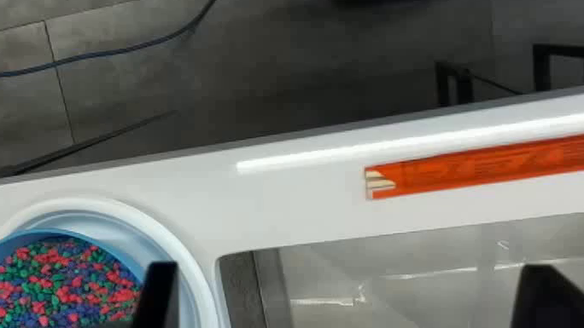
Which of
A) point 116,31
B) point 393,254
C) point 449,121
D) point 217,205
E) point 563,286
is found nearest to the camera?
point 563,286

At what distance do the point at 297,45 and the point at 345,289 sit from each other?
77.4cm

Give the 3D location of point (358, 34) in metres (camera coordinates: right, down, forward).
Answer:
(0.131, -0.263, 1.332)

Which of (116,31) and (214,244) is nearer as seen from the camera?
(214,244)

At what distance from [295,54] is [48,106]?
591 mm

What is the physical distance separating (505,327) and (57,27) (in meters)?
1.147

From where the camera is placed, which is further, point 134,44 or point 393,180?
point 134,44

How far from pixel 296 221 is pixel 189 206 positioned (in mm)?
89

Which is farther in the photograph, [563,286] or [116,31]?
[116,31]

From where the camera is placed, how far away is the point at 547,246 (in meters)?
0.646

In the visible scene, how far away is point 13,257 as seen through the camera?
0.473 m

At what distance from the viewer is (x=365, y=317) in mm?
682

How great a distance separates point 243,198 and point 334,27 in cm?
89.5

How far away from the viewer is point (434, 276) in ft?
2.180

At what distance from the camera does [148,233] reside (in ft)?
1.660

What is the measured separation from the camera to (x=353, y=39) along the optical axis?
1333mm

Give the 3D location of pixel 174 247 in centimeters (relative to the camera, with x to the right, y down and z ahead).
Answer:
(-9.7, 6.9, 50.8)

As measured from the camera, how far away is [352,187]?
489 mm

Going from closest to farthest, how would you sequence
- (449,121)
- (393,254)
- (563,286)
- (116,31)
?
(563,286) → (449,121) → (393,254) → (116,31)

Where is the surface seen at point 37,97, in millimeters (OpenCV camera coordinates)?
(-598, -157, 1438)

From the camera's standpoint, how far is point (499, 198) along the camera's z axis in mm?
479

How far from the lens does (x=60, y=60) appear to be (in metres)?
1.408

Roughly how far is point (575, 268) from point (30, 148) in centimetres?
123.2
